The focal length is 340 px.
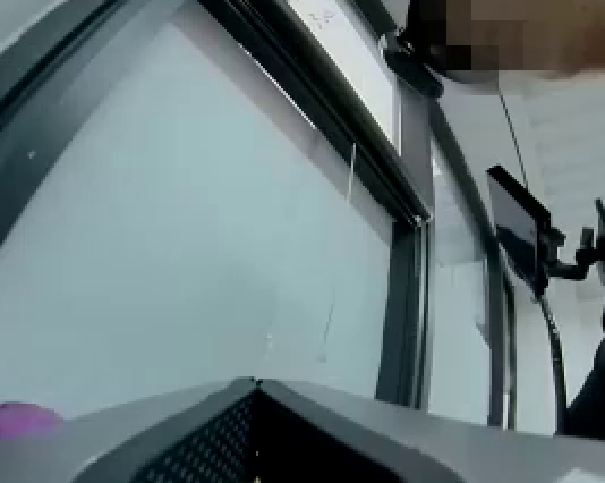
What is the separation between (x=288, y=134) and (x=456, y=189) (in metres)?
1.83

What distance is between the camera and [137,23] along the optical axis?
1.040ft

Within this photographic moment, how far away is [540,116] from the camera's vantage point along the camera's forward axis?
66.03 inches

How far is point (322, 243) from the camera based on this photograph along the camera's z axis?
0.69 m

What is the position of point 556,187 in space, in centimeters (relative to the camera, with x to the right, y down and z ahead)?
(175.0, -34.7, 209.9)

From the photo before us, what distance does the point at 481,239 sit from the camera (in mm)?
2653

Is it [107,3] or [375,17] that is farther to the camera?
[375,17]

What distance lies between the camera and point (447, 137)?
6.113 feet

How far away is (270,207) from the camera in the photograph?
0.58m

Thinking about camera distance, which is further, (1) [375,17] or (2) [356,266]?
(1) [375,17]

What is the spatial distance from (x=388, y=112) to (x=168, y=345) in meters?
1.25

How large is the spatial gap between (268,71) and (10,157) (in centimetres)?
51.1

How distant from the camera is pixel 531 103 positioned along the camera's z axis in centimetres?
162.1

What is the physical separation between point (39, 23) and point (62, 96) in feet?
0.24

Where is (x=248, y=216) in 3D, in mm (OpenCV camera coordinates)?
(-86, -40, 535)

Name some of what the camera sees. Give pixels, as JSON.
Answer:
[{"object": "cloth", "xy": [23, 422]}]

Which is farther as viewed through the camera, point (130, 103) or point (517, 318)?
point (517, 318)

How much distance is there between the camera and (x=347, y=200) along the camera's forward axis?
801 millimetres
